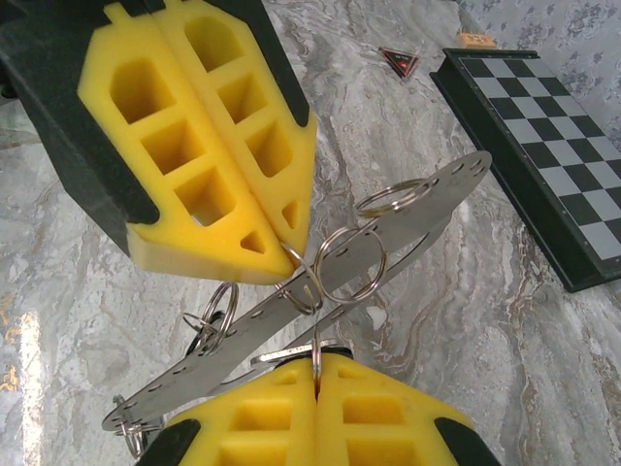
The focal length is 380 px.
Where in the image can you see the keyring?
(316, 340)

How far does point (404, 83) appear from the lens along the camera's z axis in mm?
535

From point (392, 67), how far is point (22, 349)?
1.756 feet

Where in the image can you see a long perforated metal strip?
[408, 209]

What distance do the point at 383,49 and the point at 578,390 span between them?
489 millimetres

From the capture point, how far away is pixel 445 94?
1.761ft

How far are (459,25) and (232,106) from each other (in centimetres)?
72.4

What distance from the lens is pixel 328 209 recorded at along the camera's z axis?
1.280 ft

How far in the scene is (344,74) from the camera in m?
0.51

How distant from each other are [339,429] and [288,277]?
0.130 ft

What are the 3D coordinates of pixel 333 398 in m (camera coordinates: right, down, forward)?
(0.004, 0.031, 0.070)

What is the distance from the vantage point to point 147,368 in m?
0.28

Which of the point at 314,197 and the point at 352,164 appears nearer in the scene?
the point at 314,197

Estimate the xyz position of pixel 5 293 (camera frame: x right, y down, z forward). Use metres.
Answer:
(-0.229, 0.045, 0.280)

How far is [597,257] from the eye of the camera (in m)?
0.39

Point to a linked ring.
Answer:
(302, 283)

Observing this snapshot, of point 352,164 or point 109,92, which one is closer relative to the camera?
point 109,92

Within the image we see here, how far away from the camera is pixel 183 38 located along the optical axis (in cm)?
7.5

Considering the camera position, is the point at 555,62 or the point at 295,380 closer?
the point at 295,380

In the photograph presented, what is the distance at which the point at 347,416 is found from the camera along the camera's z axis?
2.76 inches
